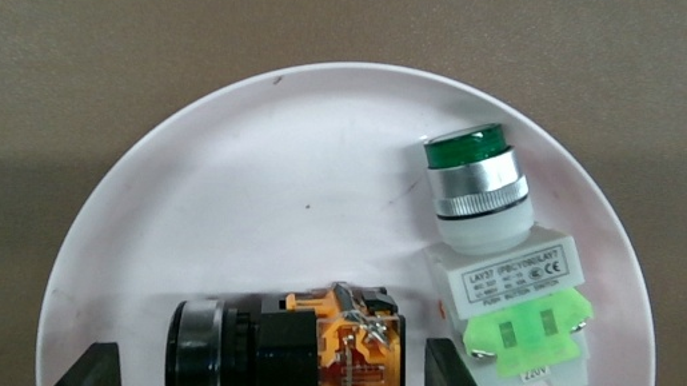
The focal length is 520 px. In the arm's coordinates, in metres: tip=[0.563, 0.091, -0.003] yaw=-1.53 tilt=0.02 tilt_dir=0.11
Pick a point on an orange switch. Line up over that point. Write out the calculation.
Orange switch: pixel (304, 371)
Going straight down, the gripper lands at: (276, 352)
Offset right in the picture ≈ 0.009 m
Offset up in the picture ≈ 0.004 m
Picture right, in the arm's axes = (cos(yaw), sin(yaw)) = (cos(-1.53), sin(-1.53)) = (0.041, -0.999)
Picture up, in the arm's axes = (-sin(yaw), cos(yaw)) = (0.999, 0.041)
Move = offset right * picture right + offset up * picture up = 0.009 * (0.041, -0.999) + 0.004 * (0.999, 0.041) = (0.004, -0.009) m
Goal = tip + move = (0.563, 0.091) + (0.004, -0.009) = (0.567, 0.082) m
Length of the move = sqrt(0.004^2 + (-0.009)^2) = 0.010 m
Lined up before moving (within 0.02 m)? 0.010 < 0.02, so yes
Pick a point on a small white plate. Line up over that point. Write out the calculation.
Small white plate: pixel (276, 163)
Going straight down, the gripper lands at: (276, 352)
Offset right in the picture ≈ 0.001 m
Offset up in the picture ≈ 0.060 m
Picture right, in the arm's axes = (cos(yaw), sin(yaw)) = (cos(-1.53), sin(-1.53)) = (0.041, -0.999)
Picture up, in the arm's axes = (-sin(yaw), cos(yaw)) = (0.999, 0.041)
Move = offset right * picture right + offset up * picture up = 0.001 * (0.041, -0.999) + 0.060 * (0.999, 0.041) = (0.060, 0.001) m
Goal = tip + move = (0.563, 0.091) + (0.060, 0.001) = (0.623, 0.092) m
Length of the move = sqrt(0.060^2 + 0.001^2) = 0.060 m
Lined up before moving (within 0.02 m)? 0.060 >= 0.02, so no
